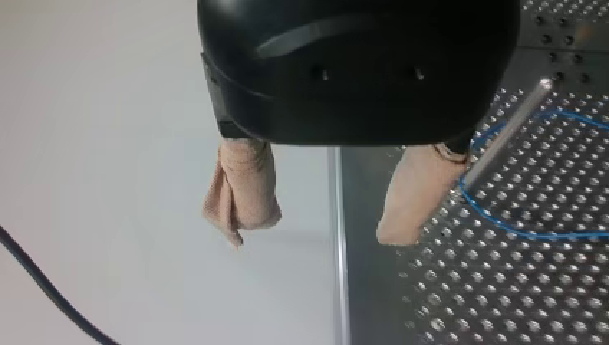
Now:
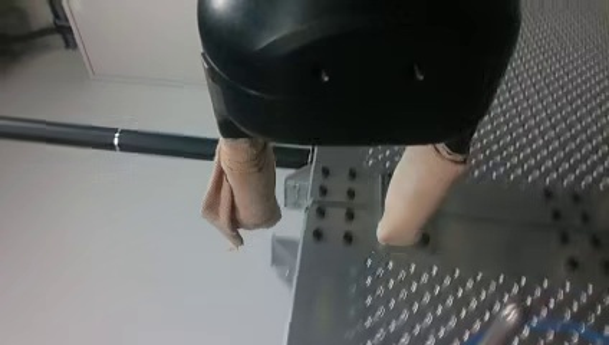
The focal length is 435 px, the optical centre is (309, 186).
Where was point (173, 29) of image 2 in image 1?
out of view
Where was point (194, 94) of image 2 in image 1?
out of view
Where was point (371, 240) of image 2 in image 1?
hidden
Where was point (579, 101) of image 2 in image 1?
out of view
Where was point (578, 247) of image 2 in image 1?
[564, 66]
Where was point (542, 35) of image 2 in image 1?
out of view
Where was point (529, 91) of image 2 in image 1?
out of view
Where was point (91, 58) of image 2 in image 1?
out of view
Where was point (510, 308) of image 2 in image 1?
[545, 84]
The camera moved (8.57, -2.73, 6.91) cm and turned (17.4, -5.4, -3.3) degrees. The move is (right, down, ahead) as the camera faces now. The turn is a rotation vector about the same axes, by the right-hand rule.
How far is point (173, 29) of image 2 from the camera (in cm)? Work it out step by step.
Same point in image 1: out of view, so can't triangulate
Depth by eye ≈ 159.5 cm
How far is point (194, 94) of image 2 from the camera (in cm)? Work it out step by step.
Same point in image 1: out of view, so can't triangulate
Depth by eye ≈ 175.5 cm
